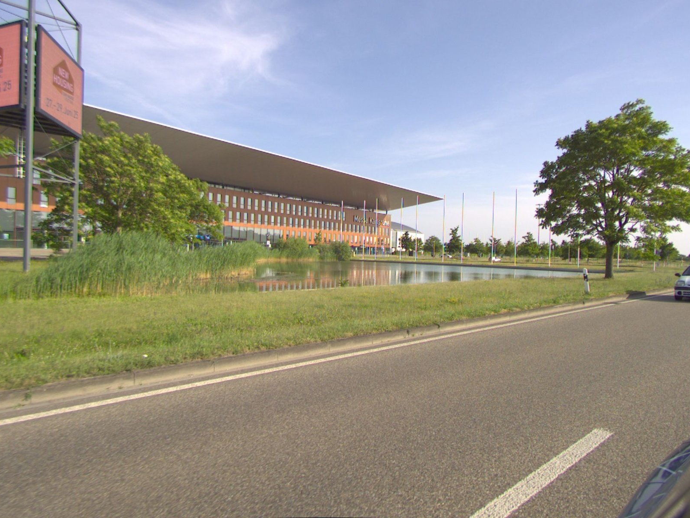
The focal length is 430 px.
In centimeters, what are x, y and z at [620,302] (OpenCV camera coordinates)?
(921, 139, 1478)

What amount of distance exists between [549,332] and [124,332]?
8.72 meters

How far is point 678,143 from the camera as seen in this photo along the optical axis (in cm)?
3082

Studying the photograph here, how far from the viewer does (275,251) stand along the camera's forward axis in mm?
71982

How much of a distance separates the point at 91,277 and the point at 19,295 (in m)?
2.01

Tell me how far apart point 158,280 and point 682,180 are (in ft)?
112

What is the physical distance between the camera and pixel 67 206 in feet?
96.4

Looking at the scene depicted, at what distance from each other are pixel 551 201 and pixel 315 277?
66.2ft

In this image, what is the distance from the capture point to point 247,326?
403 inches

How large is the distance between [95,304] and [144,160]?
23.7 m

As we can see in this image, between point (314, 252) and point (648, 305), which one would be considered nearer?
point (648, 305)

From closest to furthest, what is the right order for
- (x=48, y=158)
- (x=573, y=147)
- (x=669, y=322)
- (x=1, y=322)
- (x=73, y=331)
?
(x=73, y=331) < (x=1, y=322) < (x=669, y=322) < (x=48, y=158) < (x=573, y=147)

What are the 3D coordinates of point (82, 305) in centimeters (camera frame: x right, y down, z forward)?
(-730, 125, 1160)

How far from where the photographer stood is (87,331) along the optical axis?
28.5 feet

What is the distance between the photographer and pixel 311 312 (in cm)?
1223

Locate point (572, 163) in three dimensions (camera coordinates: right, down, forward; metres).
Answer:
(17.66, -7.16, 34.08)

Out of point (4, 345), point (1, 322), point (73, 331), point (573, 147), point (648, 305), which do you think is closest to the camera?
point (4, 345)

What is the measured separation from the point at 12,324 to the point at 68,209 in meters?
24.1

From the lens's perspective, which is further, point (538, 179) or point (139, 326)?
point (538, 179)

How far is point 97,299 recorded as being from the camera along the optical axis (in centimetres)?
1307

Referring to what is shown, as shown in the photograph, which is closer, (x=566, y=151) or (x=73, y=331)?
(x=73, y=331)

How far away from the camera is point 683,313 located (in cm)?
1191

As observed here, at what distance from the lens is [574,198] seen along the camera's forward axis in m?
35.4
